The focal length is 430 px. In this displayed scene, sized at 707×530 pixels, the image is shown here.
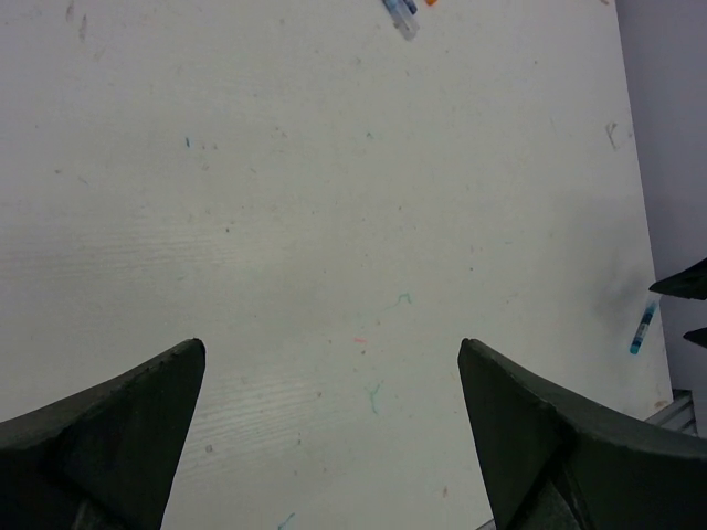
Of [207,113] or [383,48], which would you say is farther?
[383,48]

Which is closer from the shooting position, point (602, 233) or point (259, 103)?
point (259, 103)

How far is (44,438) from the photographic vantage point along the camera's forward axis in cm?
6.8

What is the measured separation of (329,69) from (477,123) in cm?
19.2

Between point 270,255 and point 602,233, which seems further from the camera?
point 602,233

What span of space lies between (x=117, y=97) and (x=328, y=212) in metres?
0.162

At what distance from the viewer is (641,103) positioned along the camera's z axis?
2.471ft

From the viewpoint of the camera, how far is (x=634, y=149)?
2.369 feet

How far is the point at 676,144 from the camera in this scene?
0.717 meters

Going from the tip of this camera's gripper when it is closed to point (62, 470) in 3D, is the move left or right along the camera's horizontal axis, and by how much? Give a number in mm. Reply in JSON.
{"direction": "left", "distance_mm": 43}

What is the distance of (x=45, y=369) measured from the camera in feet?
0.754

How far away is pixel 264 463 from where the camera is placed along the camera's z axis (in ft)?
0.968

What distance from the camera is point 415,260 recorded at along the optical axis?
39.7 centimetres

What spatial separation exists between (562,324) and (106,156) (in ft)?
1.667

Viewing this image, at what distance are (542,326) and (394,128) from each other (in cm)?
29.0

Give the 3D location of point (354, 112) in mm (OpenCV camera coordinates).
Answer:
(-5, -136, 374)

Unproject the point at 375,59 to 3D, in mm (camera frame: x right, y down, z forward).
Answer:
(14, -193, 395)

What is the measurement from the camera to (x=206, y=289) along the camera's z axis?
28.4cm

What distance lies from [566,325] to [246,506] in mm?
426

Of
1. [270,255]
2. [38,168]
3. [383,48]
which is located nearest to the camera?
[38,168]

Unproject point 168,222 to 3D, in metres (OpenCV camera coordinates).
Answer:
(-0.123, -0.029, 0.274)

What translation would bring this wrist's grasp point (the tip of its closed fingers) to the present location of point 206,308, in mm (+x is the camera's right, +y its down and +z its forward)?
(-93, 2, 135)

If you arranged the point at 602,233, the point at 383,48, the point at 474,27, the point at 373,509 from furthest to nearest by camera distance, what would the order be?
the point at 602,233 → the point at 474,27 → the point at 383,48 → the point at 373,509

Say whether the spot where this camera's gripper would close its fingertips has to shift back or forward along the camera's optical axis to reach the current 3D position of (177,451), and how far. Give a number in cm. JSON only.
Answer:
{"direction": "back", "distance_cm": 2.6}

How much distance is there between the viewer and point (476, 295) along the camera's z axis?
0.442 meters

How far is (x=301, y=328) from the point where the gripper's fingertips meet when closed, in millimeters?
178

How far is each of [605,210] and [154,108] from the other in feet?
2.016
